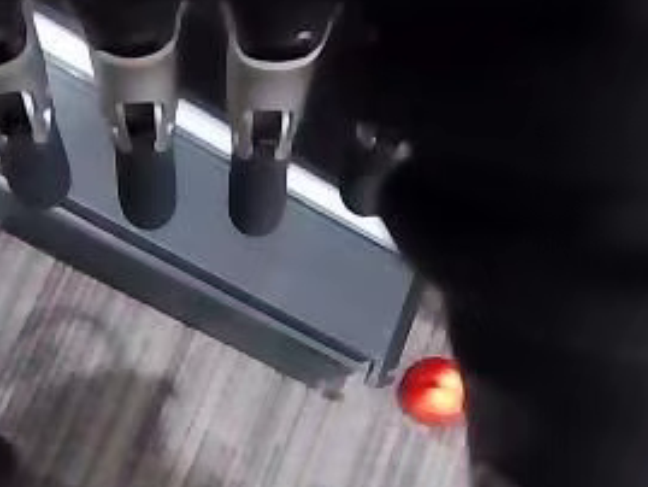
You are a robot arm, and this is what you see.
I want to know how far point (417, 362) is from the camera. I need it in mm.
632

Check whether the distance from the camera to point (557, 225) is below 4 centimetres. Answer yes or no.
No

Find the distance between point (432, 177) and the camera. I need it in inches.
3.0

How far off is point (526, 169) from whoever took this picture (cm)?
7.0

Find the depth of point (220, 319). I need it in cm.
54.2

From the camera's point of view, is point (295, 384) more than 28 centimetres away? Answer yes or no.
Yes

